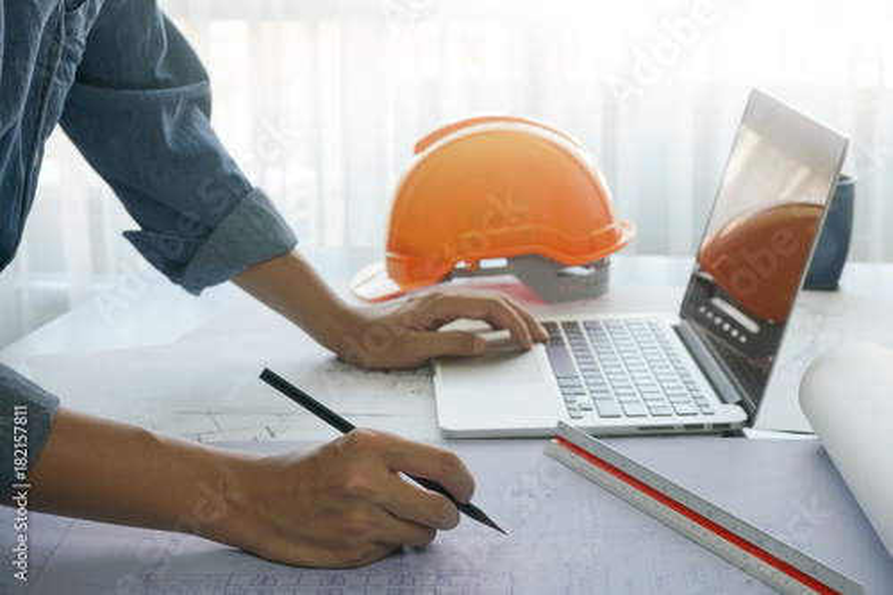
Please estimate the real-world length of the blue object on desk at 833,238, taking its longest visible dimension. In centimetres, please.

about 10 cm

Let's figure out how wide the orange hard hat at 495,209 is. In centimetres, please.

about 19 cm

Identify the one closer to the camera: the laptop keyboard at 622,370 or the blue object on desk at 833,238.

the laptop keyboard

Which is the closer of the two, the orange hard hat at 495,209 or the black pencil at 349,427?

the black pencil

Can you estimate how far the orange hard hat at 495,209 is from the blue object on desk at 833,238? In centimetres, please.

about 30 cm

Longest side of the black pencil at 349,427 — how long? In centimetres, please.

about 19 cm

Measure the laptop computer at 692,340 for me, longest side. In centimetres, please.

about 35 cm

